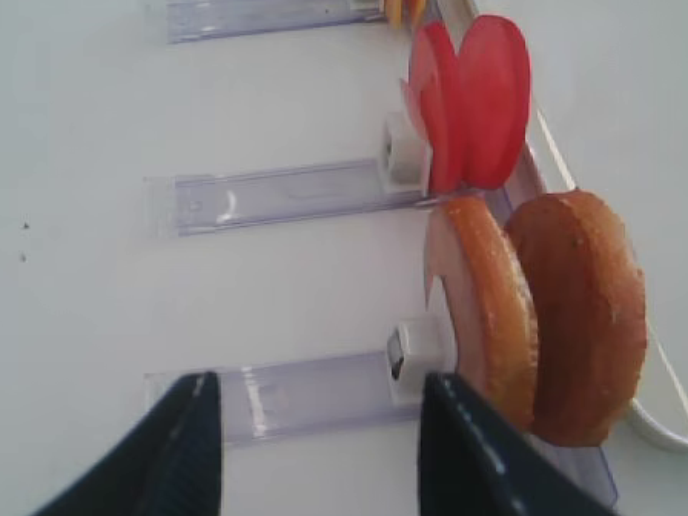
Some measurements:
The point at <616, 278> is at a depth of 25.7 centimetres.
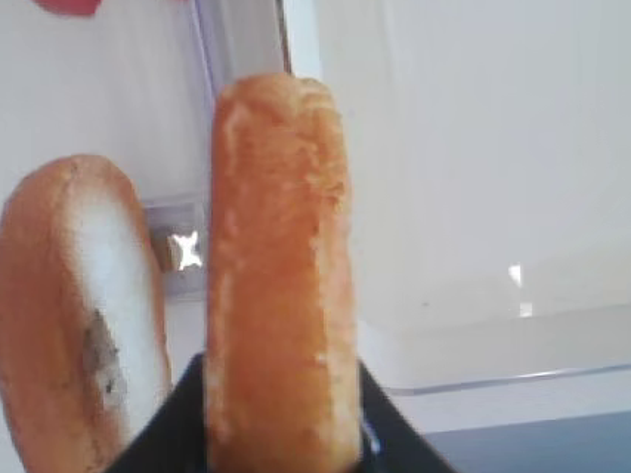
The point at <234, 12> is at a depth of 21.8 centimetres.
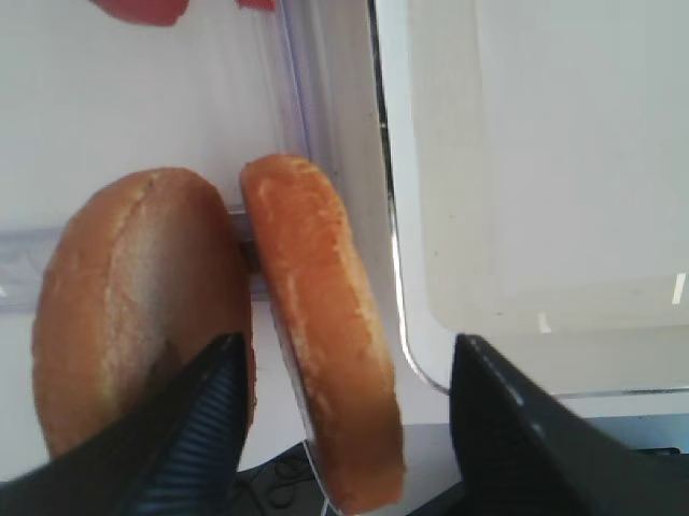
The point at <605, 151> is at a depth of 17.0 centimetres.
